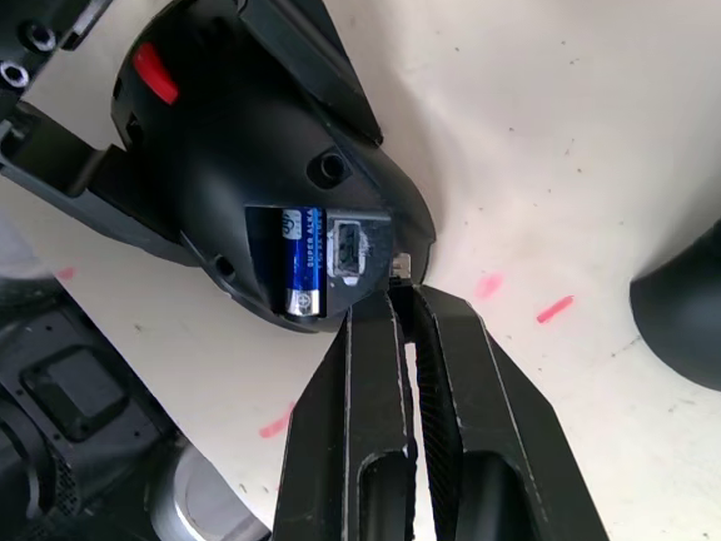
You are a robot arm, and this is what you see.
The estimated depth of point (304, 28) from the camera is 11 cm.
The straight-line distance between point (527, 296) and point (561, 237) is 2 cm.
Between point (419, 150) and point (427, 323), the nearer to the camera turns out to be point (427, 323).
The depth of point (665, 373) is 15 cm.
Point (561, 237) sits 14 cm from the camera.
